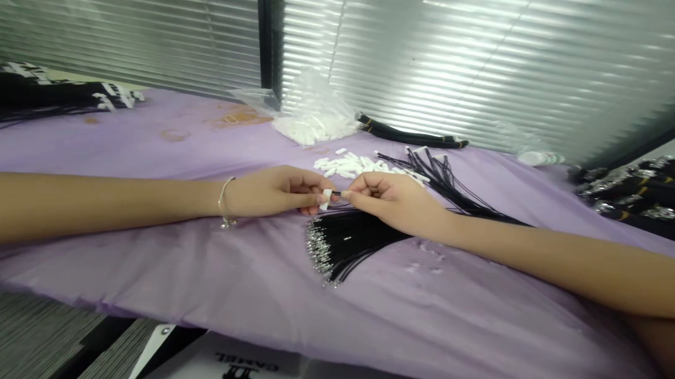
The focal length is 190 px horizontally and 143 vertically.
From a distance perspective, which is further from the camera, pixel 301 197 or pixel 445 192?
pixel 445 192

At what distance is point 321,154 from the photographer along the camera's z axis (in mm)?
354

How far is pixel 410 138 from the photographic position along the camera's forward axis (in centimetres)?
52.3

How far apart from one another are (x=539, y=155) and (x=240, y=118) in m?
0.778

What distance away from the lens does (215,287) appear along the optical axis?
14.4 cm

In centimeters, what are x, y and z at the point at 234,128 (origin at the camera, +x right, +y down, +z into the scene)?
(-22.1, -17.4, 39.3)

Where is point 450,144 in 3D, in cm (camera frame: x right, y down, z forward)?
(31.9, -17.0, 54.0)

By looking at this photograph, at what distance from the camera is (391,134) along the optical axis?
50.9 centimetres

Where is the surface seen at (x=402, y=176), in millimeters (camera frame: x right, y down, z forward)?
(64, -17, 189)

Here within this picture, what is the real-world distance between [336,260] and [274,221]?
82 millimetres

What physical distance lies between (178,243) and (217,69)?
0.701 meters

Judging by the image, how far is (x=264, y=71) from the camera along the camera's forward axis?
48.9 centimetres

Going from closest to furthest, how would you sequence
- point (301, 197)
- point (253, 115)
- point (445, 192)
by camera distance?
point (301, 197), point (445, 192), point (253, 115)

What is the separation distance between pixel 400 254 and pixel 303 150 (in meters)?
0.277

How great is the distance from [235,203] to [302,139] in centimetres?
27.4

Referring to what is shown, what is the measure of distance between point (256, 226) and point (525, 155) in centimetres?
69.3

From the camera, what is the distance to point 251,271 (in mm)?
158

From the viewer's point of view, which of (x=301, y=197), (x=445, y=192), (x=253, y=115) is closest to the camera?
(x=301, y=197)

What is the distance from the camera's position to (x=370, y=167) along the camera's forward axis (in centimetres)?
33.9

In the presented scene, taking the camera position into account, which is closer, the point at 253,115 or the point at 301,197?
the point at 301,197

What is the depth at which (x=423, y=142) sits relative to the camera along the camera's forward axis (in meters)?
0.526

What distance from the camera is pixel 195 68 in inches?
21.74
